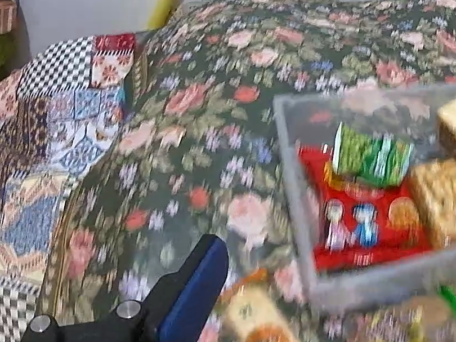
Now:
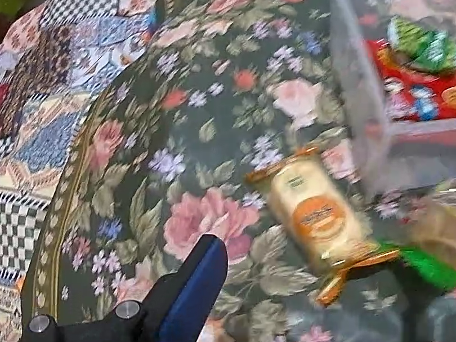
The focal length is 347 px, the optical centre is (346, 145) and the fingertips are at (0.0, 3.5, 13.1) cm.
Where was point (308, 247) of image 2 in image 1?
out of view
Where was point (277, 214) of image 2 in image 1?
[233, 336]
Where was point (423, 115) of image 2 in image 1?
[364, 242]
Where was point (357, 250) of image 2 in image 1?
out of view
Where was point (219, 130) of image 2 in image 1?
[178, 252]
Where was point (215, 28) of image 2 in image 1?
[170, 138]
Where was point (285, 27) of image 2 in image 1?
[236, 134]
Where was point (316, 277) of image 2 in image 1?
out of view
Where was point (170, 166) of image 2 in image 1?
[137, 287]
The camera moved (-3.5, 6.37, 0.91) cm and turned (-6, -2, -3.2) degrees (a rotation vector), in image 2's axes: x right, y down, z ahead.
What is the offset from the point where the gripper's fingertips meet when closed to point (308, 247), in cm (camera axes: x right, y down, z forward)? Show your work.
In image 1: out of view, so can't triangulate
Depth ≈ 19.4 cm
Right of the camera ≈ -2.2 cm
Down from the camera ≈ 5.9 cm
Offset = (right, down, depth) − fingertips = (-2.2, 5.9, 19.4) − (0.0, 3.5, 13.1) = (-2.2, 2.4, 6.3) cm
If I closed now, would that point be between the fingertips? no
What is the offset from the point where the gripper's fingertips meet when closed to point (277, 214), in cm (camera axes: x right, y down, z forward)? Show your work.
In image 1: (233, 336)
Lens distortion: too large to triangulate
Depth ≈ 21.5 cm
Right of the camera ≈ -4.4 cm
Down from the camera ≈ 4.4 cm
Offset = (right, down, depth) − fingertips = (-4.4, 4.4, 21.5) − (0.0, 3.5, 13.1) = (-4.4, 0.9, 8.4) cm
If I closed now, would that point be between the fingertips? no
